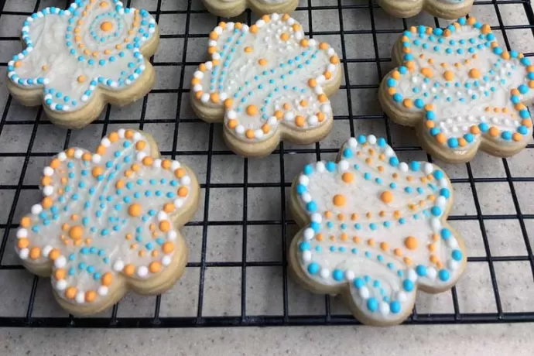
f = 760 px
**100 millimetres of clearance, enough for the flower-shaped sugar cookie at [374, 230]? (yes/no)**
Yes

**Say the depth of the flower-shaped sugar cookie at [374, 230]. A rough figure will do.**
About 293 millimetres

